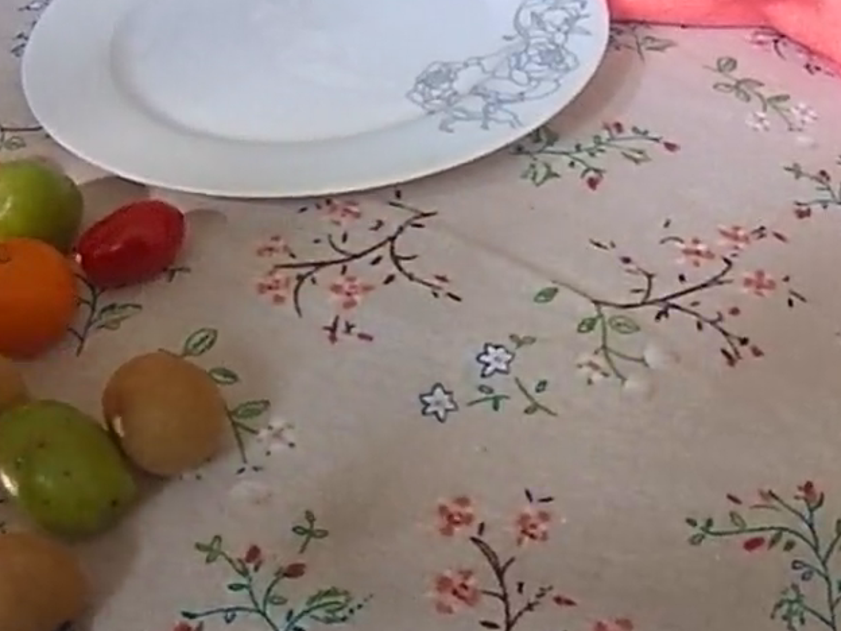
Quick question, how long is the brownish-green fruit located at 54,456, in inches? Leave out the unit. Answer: 1.4
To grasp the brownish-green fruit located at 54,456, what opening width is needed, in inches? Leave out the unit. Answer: 1.0
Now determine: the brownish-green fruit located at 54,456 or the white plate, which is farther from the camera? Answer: white plate
